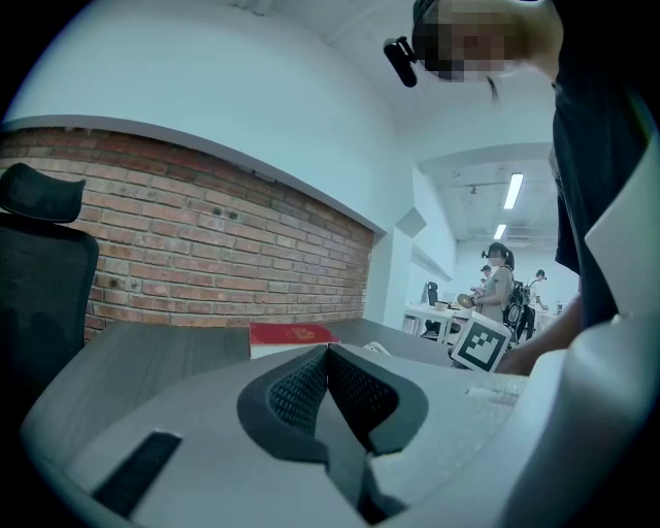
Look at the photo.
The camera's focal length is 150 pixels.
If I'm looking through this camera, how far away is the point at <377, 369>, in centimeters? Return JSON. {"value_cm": 7}
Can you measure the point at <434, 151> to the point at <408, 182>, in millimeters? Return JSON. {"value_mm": 458}
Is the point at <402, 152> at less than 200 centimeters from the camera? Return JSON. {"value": true}
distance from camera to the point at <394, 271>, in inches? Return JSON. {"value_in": 48}
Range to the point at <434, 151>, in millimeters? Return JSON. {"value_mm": 1068}
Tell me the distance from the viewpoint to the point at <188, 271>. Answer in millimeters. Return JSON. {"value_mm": 503}
